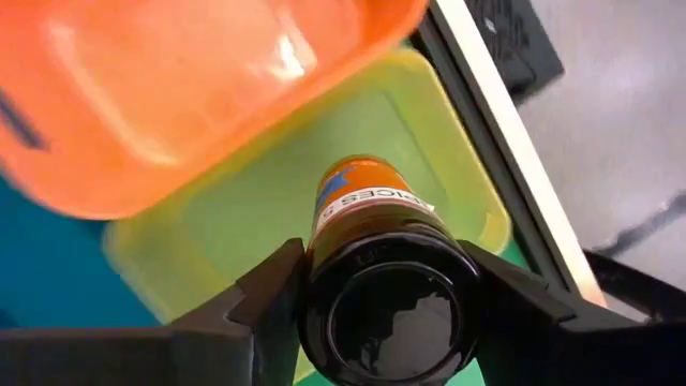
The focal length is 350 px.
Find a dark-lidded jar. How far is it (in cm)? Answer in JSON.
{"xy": [391, 315], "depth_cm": 7.8}
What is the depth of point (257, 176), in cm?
23.5
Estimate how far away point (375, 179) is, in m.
0.115
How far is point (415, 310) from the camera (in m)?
0.078
